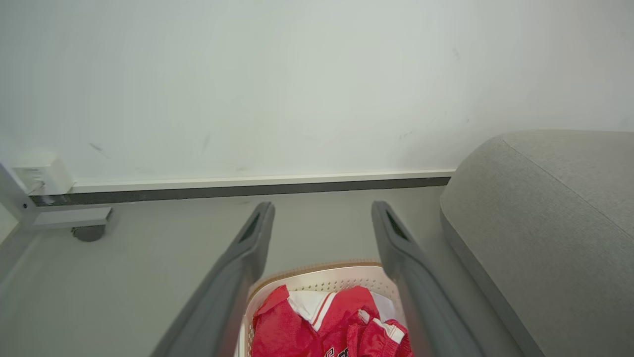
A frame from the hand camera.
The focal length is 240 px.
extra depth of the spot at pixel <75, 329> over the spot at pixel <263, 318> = 3.0 in
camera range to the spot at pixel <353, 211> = 29.7 in
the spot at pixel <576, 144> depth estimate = 17.2 in
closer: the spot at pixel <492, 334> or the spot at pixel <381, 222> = the spot at pixel <381, 222>
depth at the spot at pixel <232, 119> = 24.0 in
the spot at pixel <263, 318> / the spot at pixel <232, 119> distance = 18.4 in
